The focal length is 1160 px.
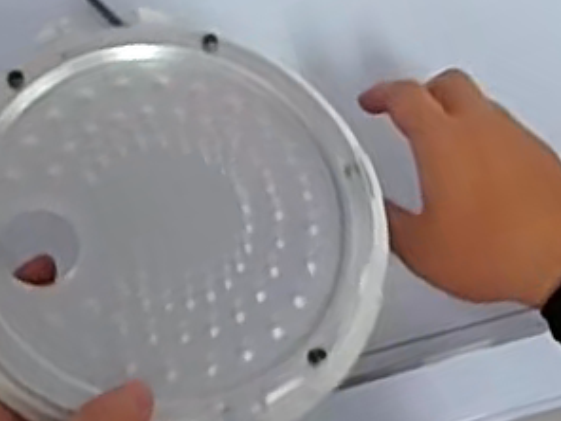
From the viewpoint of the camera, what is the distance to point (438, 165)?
55.1 centimetres

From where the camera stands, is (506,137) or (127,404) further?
(506,137)

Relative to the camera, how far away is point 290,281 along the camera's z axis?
20.25 inches

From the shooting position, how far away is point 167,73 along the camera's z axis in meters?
0.54

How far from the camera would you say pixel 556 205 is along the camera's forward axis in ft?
1.77

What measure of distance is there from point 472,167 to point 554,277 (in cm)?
6.5

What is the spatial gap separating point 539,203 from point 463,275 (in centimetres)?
4.9

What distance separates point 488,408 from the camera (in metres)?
1.48

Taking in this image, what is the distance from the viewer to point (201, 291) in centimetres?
50.3

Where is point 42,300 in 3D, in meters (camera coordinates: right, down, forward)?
(-0.100, 0.038, 0.487)

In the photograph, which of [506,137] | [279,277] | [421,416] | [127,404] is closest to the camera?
[127,404]

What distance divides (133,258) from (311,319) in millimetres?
82

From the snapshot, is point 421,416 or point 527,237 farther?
point 421,416

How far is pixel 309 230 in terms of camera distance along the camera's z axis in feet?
1.72

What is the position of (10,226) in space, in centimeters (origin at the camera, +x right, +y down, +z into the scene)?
(-11.5, 0.7, 49.5)

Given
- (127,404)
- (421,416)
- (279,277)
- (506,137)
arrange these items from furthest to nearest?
(421,416) → (506,137) → (279,277) → (127,404)

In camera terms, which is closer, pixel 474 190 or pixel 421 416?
pixel 474 190

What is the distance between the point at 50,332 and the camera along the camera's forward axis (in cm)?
48.2

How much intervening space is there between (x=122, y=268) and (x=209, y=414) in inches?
2.87

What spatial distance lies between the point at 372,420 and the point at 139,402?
108.1 cm

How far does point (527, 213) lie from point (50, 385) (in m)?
0.23

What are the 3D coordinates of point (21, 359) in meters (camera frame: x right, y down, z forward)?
(-0.105, 0.061, 0.472)

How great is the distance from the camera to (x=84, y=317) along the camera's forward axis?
48.8 cm
